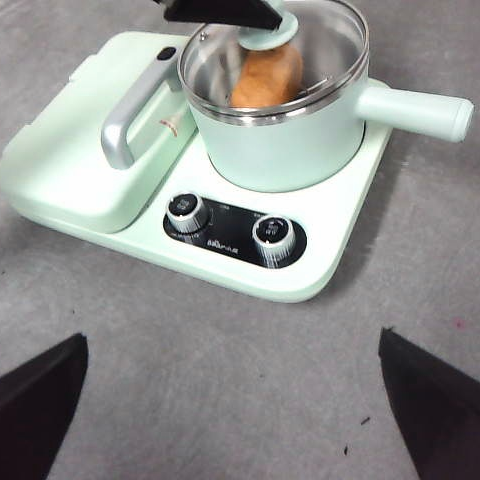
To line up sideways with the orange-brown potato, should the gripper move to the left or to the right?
right
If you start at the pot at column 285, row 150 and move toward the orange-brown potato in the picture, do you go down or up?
up
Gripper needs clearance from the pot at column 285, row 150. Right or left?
left
